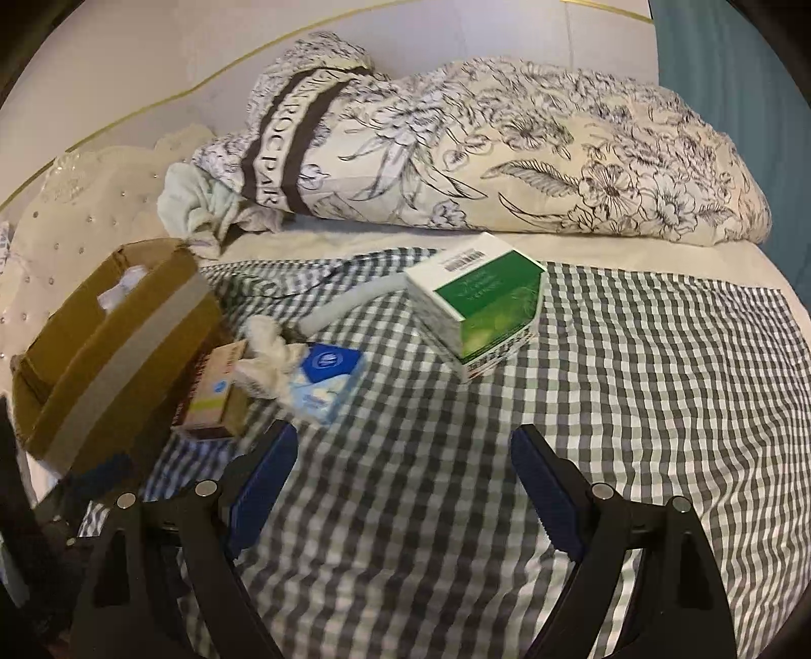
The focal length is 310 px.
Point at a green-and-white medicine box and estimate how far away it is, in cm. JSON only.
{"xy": [477, 296], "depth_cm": 21.4}
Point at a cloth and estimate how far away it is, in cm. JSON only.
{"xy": [404, 539], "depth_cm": 17.3}
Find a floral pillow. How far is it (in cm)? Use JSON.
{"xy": [494, 145], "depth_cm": 34.4}
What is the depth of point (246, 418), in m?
0.260
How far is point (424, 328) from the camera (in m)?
0.271
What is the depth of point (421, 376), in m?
0.268
